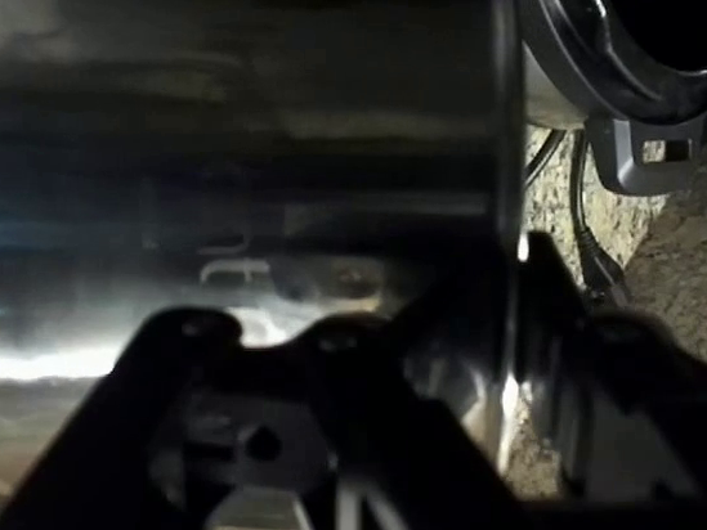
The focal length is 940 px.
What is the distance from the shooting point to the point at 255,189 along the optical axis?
146 mm

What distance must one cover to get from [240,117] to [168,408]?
5.3cm

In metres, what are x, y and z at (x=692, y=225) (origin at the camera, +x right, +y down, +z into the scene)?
(0.270, -0.032, 0.761)

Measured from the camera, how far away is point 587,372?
13.4cm

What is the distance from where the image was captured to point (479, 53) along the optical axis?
0.480 ft

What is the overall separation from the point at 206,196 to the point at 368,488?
61 millimetres

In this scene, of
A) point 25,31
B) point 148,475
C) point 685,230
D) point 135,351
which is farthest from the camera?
point 685,230

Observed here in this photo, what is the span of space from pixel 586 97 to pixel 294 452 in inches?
10.70

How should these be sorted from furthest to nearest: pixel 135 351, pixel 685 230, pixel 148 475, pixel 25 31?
pixel 685 230 → pixel 25 31 → pixel 135 351 → pixel 148 475

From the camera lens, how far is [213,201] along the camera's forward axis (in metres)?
0.147

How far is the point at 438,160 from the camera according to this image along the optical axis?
0.481ft

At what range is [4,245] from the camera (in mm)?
147

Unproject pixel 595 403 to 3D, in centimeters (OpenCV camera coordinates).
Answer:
(3.3, 1.9, 13.1)

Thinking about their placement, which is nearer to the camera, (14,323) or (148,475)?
(148,475)

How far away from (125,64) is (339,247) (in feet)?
0.145

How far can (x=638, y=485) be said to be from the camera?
116mm

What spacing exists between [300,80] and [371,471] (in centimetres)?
6.8

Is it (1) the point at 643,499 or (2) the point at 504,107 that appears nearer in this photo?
(1) the point at 643,499

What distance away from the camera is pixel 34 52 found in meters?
0.145

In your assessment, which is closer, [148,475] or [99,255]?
[148,475]

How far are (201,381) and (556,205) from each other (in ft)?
1.940

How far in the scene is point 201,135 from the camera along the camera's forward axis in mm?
145

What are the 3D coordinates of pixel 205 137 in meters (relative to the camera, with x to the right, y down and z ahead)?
(-0.023, -0.020, 0.145)
